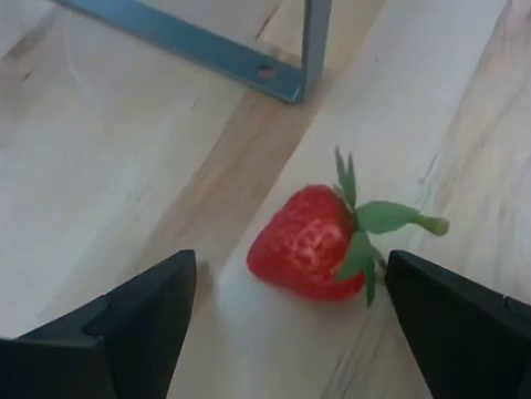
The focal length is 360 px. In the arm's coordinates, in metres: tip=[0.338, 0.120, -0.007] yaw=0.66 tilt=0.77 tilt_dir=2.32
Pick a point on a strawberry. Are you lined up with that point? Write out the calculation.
Strawberry: pixel (311, 244)
Where the gripper would land if it went straight down: (299, 265)
Offset right in the picture ≈ 0.003 m
Offset up in the picture ≈ -0.001 m
Picture right, in the arm's axes = (cos(yaw), sin(yaw)) = (cos(0.66), sin(0.66)) = (0.790, 0.613)
Picture up, in the arm's axes = (-sin(yaw), cos(yaw)) = (-0.613, 0.790)
Move = offset right × picture right + offset up × picture up = 0.003 × (0.790, 0.613) + (-0.001) × (-0.613, 0.790) = (0.003, 0.001) m
New position = tip + move = (0.338, 0.120) + (0.003, 0.001) = (0.341, 0.121) m
Distance to move = √(0.003² + 0.001²) = 0.003 m
Lined up (within 0.02 m)? 0.003 < 0.02, so yes
